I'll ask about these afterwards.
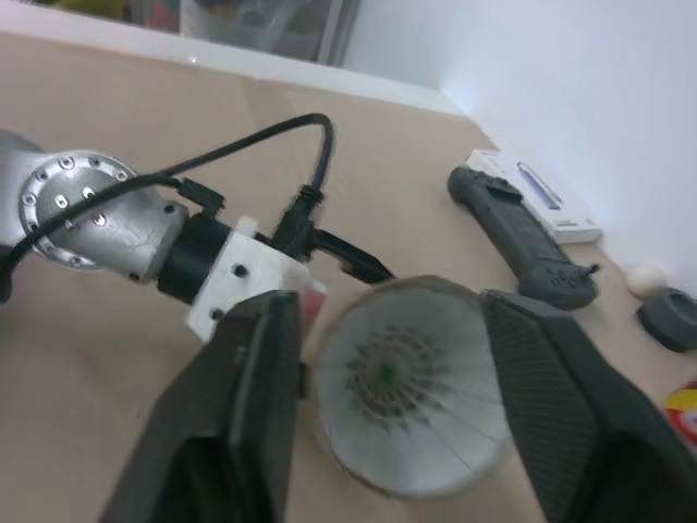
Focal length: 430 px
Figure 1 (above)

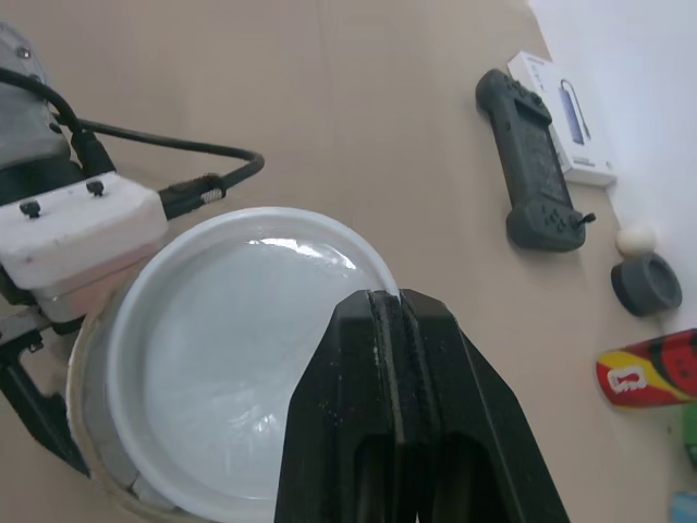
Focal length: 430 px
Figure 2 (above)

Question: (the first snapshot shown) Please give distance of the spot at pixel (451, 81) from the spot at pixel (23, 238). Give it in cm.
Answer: 78.6

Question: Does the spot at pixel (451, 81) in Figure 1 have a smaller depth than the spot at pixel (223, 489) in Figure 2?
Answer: No.

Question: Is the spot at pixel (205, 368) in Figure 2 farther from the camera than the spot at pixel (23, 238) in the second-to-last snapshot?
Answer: No.

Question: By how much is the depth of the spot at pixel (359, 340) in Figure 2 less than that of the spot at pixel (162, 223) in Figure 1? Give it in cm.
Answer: 14.1

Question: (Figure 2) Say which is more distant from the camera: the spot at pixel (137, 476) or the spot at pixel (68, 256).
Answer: spot at pixel (68, 256)

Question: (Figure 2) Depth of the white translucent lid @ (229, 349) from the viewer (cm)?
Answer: 10.4

